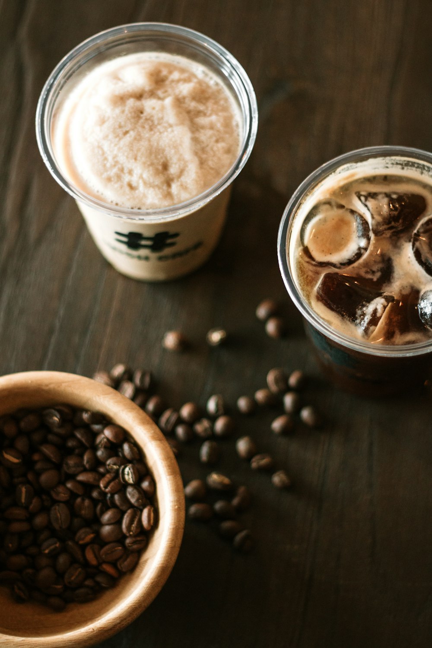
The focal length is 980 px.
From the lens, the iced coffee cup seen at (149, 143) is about 0.429 m away.
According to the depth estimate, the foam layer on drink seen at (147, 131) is 0.431 m from the camera.
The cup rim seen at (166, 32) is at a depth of 0.454 m.
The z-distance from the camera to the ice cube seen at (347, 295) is 0.409 m.
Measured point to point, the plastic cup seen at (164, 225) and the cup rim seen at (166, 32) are 0.094 m apart.
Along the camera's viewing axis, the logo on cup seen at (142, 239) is 0.446 m out.
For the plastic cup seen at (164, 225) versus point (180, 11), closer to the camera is the plastic cup seen at (164, 225).
